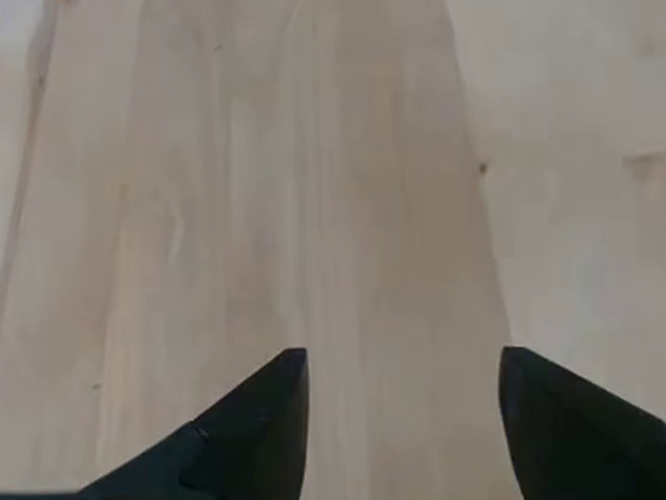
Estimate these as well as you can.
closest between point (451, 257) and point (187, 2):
Point (451, 257)
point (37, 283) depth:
23 cm
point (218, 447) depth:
7 cm
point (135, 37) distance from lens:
28 cm
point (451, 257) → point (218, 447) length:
14 cm
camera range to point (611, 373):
17 cm
